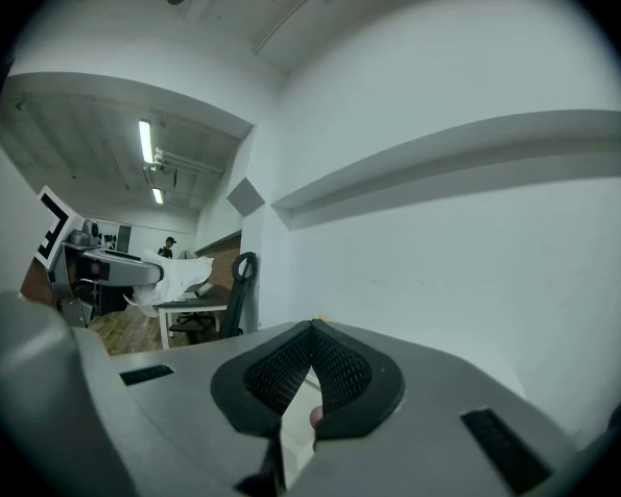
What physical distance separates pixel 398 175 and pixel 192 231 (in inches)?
244.38

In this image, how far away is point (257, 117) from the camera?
0.982m

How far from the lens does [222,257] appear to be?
2224 mm

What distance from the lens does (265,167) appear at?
36.59 inches

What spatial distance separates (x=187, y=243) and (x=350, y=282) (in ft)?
19.609

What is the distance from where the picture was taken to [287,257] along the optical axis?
0.997 m

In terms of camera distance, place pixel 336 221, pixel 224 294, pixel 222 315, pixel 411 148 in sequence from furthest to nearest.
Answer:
pixel 222 315
pixel 224 294
pixel 336 221
pixel 411 148

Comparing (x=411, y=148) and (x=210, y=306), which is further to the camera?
(x=210, y=306)

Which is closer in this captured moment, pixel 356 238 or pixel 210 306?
pixel 356 238

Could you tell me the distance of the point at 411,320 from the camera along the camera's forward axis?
1.556 ft

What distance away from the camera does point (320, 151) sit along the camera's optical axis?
657mm

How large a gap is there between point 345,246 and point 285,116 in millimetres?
1113

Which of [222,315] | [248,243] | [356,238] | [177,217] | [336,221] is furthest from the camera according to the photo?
[177,217]

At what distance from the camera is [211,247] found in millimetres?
2839

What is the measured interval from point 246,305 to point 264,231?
1.626ft

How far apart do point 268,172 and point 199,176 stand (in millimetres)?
3371

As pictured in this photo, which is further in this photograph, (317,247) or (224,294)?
(224,294)

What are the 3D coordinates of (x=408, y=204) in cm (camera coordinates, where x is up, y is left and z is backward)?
(16.4, -36.8, -52.2)

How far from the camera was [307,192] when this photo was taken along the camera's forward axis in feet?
2.570

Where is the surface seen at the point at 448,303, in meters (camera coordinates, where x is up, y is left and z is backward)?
(-0.179, -0.440, -0.397)

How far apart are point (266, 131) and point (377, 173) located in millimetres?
874

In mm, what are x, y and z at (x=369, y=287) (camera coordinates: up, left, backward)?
(-159, -239, -606)

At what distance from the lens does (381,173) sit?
1.902 ft
